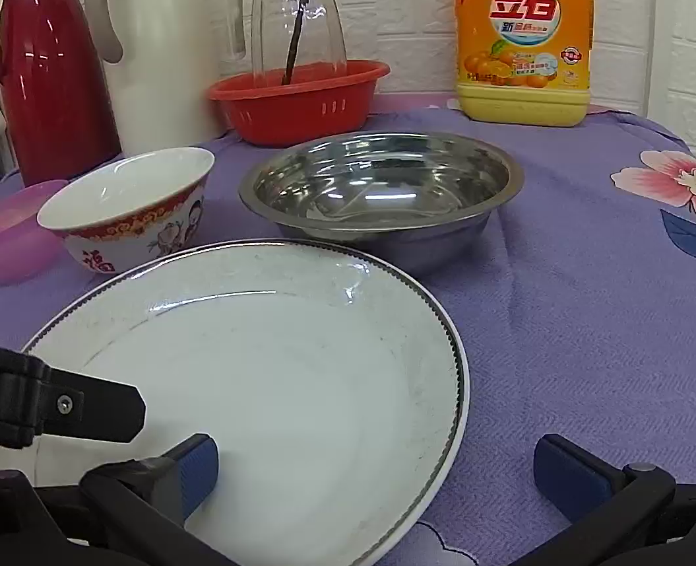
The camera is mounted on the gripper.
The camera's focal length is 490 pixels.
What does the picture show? A gripper is over a purple-covered table with a white plate, a metal bowl, a patterned bowl and other household items.
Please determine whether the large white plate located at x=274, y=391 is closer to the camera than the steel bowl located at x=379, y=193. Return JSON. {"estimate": true}
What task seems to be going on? The gripper seems to be getting ready to handle the dishes, perhaps the white plate.
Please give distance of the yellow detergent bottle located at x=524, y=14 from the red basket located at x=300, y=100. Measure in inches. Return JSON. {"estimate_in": 9.3}
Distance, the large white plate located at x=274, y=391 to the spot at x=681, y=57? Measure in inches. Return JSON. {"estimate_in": 25.6}
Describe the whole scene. A large white plate with a dark patterned rim sits in front of a shiny metal bowl and a white bowl with red decoration, on a purple cloth with a flower print. Behind them are a red container, red and white jugs, and an orange and yellow bottle against a white brick-patterned wall. Black gripper fingers with dark blue pads reach in from the bottom.
